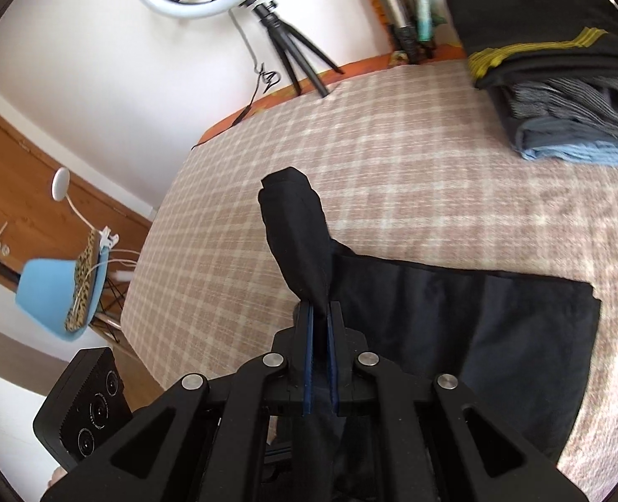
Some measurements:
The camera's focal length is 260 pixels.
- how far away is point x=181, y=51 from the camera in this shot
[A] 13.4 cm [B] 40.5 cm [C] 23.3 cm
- B
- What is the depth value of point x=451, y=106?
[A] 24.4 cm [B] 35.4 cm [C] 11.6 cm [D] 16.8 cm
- A
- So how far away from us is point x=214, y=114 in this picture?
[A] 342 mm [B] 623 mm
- B
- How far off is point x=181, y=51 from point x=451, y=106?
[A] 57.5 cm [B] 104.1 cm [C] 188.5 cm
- A
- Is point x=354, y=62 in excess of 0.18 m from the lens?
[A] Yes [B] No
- A
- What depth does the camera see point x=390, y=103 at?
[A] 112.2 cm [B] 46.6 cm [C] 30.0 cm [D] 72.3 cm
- C
